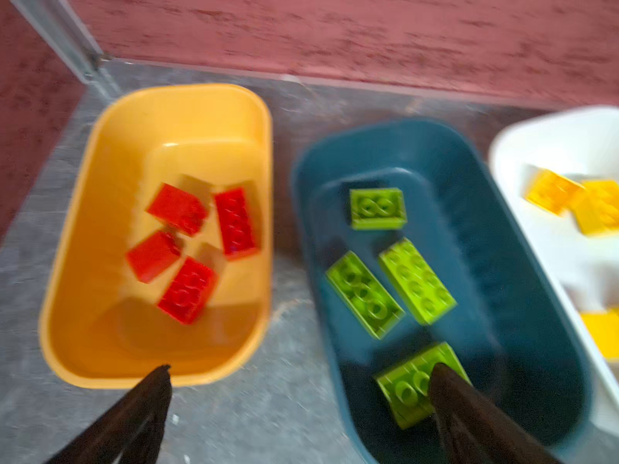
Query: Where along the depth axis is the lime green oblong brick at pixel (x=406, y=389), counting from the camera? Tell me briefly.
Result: 8.1 inches from the camera.
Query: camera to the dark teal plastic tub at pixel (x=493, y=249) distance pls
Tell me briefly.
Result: About 8.8 inches from the camera.
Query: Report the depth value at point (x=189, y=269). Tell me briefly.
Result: Depth: 9.2 inches.
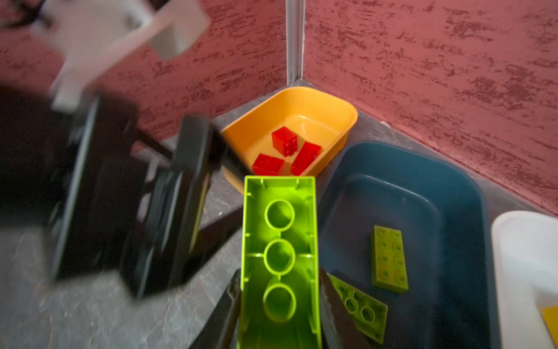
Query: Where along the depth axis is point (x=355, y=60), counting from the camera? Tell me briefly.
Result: 17.2 inches from the camera.
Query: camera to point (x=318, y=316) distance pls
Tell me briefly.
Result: About 2.9 inches from the camera.
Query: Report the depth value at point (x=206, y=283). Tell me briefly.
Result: Depth: 9.6 inches.
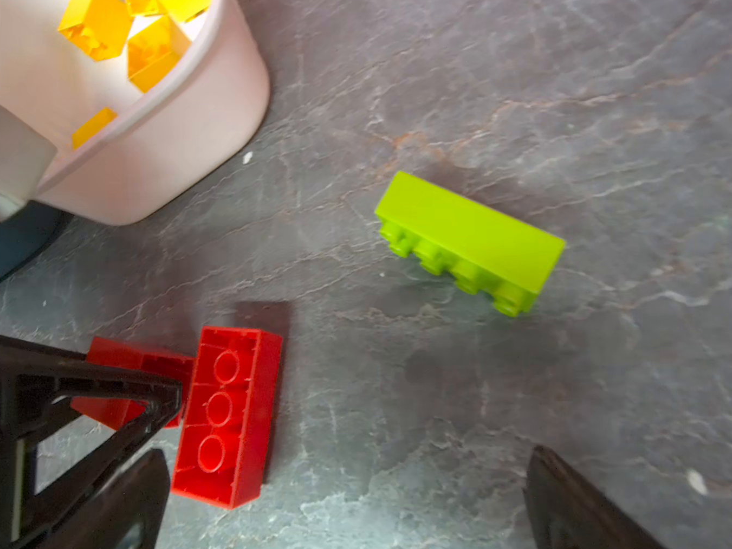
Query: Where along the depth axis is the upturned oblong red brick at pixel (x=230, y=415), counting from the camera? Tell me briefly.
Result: 5.9 inches from the camera.
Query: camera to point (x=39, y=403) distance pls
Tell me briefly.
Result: About 4.1 inches from the camera.
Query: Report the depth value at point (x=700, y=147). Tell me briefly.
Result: Depth: 5.7 inches.
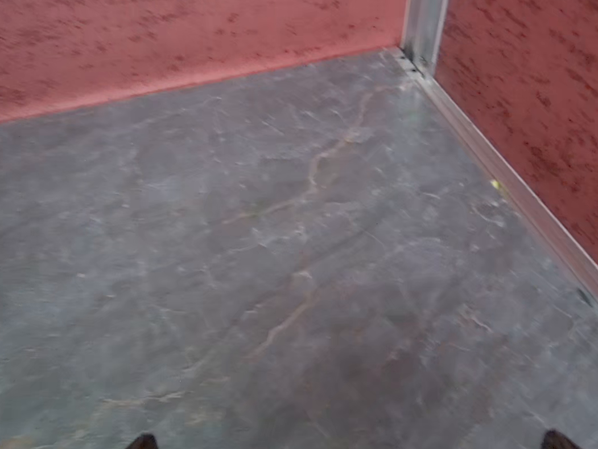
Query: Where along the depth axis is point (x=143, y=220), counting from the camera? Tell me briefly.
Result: 12.3 inches from the camera.
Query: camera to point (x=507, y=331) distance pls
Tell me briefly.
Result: About 9.1 inches from the camera.
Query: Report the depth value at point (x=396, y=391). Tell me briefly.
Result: Depth: 8.5 inches.
